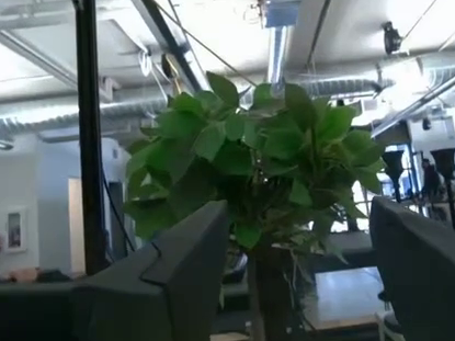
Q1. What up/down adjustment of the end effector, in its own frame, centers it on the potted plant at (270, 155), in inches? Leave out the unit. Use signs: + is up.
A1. -1.7

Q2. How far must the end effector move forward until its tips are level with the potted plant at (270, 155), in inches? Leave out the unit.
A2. 6.2

